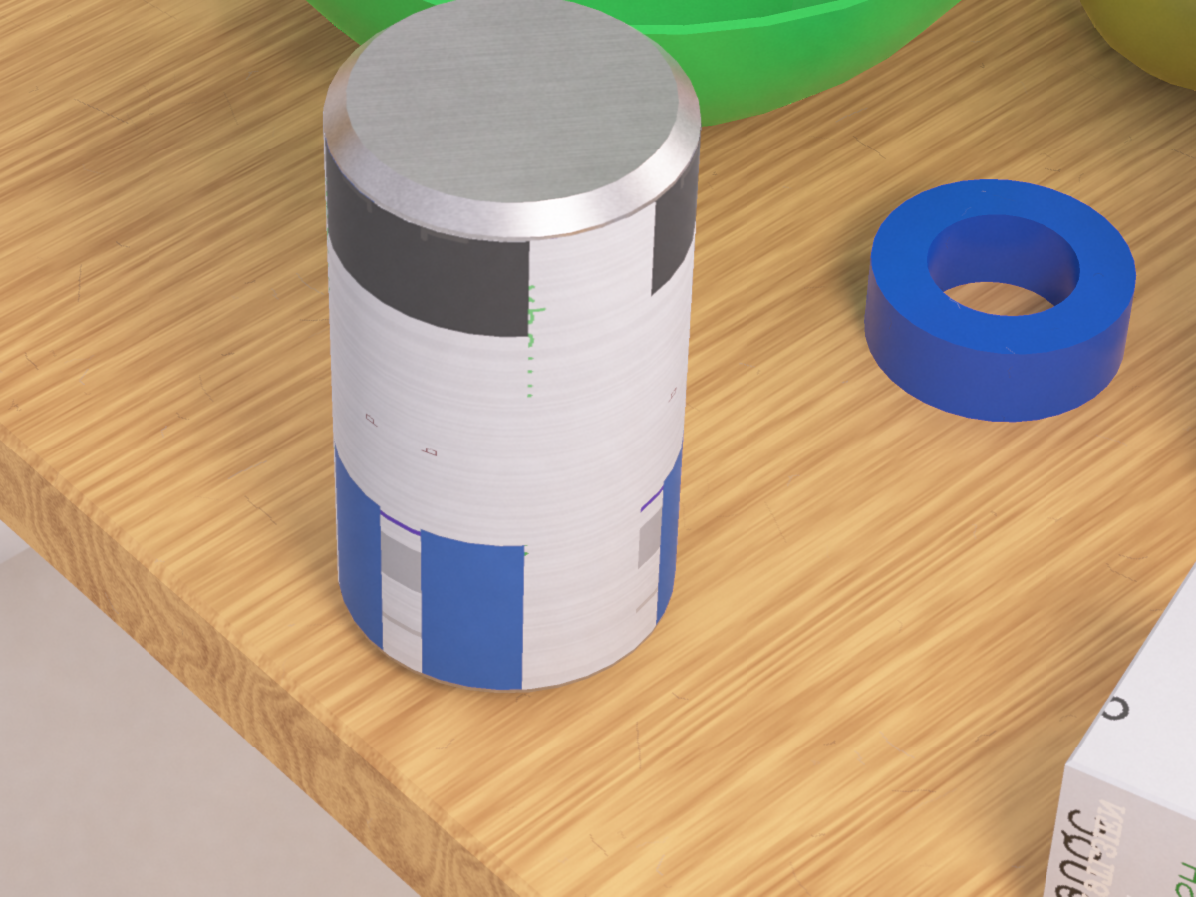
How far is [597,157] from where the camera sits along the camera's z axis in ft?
2.102

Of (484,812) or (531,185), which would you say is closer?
(531,185)

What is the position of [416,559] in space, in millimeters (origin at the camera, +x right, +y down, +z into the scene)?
(-34, 21, 692)

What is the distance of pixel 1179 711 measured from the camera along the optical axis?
654mm

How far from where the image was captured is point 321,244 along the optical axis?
80.8 centimetres

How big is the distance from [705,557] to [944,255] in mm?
96

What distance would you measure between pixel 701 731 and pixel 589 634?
0.094ft

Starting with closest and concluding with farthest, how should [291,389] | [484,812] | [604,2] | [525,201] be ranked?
[525,201], [484,812], [291,389], [604,2]

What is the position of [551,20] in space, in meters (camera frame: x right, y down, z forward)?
(-0.008, -0.076, 0.668)

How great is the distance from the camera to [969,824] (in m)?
0.695

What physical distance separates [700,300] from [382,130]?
0.166 meters

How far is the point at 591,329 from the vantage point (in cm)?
65.0

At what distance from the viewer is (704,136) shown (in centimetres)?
83.8

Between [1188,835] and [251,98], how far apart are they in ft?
1.009

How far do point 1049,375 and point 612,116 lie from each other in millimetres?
154

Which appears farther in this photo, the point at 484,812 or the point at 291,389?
the point at 291,389

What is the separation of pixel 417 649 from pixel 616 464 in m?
0.060

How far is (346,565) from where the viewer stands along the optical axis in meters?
0.716

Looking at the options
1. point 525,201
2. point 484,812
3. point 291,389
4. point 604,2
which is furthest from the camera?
point 604,2

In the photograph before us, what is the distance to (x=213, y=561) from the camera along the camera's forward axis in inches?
29.10

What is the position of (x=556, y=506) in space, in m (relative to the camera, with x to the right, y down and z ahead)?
(-0.007, 0.011, 0.678)

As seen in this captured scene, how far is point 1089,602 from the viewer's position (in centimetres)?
73.7
